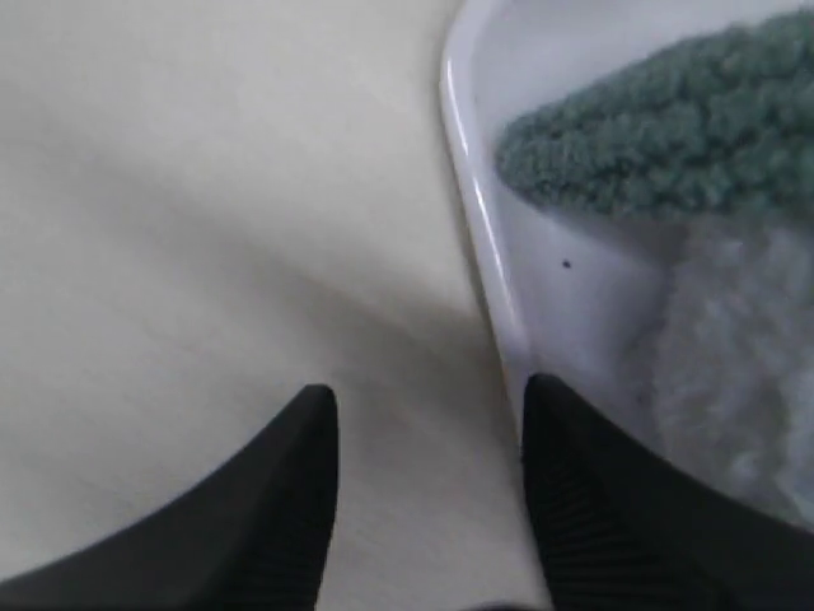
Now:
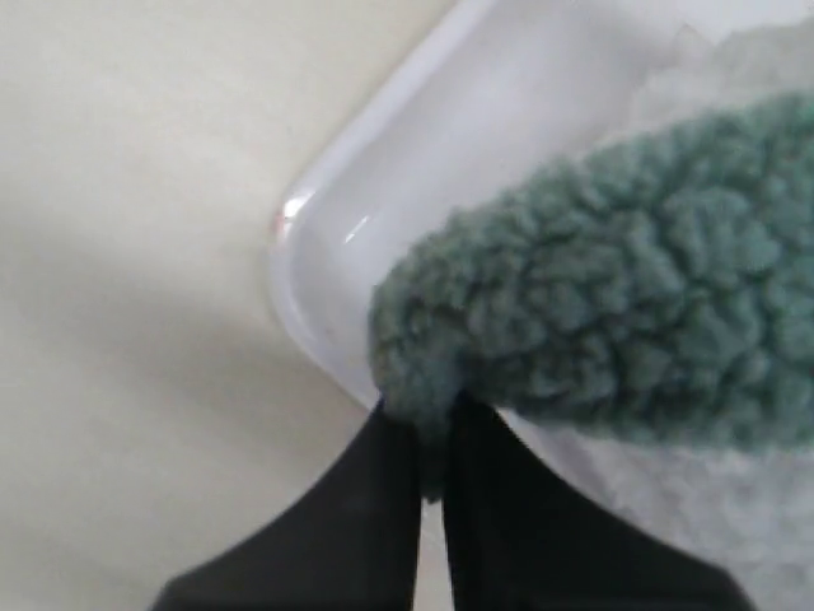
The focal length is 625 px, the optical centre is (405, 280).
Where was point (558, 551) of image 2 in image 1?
on the gripper
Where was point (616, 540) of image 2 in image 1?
on the gripper
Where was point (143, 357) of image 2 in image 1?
out of view
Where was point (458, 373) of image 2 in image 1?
moved
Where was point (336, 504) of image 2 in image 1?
on the gripper
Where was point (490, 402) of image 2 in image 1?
on the gripper
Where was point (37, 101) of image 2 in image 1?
out of view
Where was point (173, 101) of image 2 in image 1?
out of view
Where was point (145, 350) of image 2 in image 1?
out of view
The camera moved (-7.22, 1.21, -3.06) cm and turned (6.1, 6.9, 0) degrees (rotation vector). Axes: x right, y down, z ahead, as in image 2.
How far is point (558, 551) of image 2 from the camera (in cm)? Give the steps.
Match in image 1: it moves with the camera, so can't triangulate
Estimated depth ≈ 6.1 cm
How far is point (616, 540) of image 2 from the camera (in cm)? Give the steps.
Match in image 1: it moves with the camera, so can't triangulate
Estimated depth ≈ 6.3 cm
